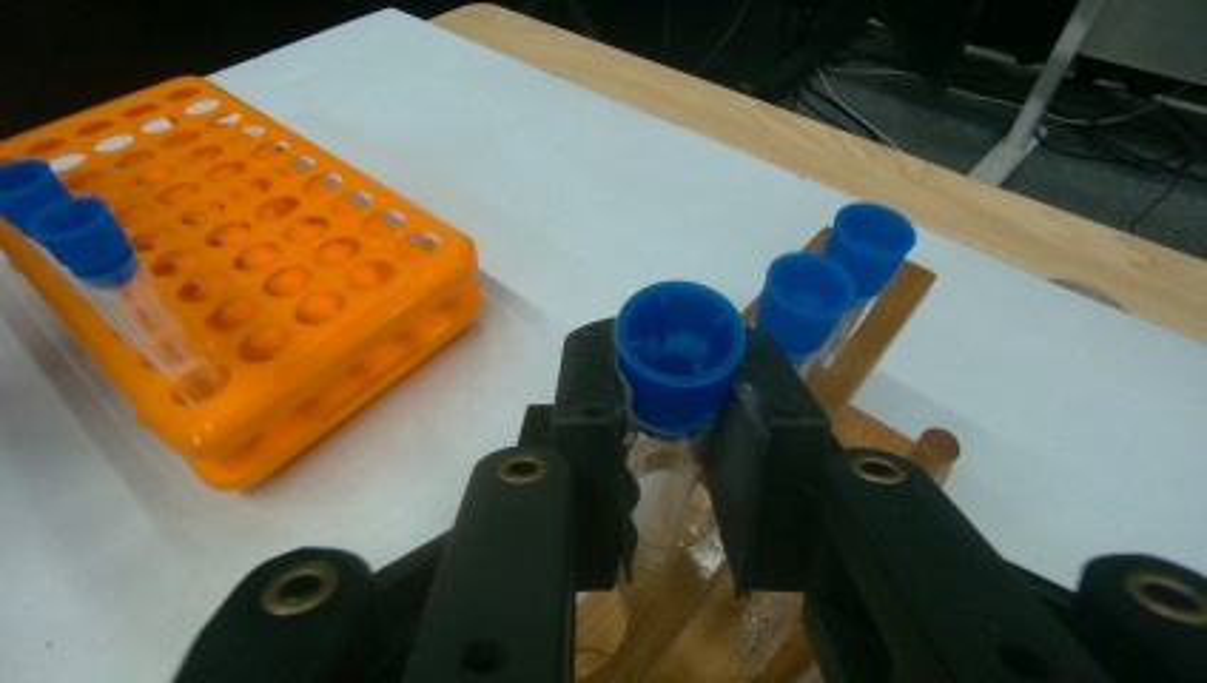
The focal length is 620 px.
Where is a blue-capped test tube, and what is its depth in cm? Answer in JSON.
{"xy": [78, 231], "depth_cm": 14.5}
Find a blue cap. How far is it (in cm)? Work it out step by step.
Pixel: (872, 234)
Endpoints: (836, 221), (895, 270)
Span in pixels = √((895 - 836)² + (270 - 221)²) = 77 px
Physical span ≈ 1.5 cm
Distance = focal length × physical span / span in pixels = 620 × 1.5 / 77 = 12.1 cm
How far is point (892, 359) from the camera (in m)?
0.26
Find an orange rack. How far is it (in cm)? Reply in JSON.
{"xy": [317, 277], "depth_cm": 23.3}
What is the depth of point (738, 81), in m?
1.51
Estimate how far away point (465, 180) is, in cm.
35.7
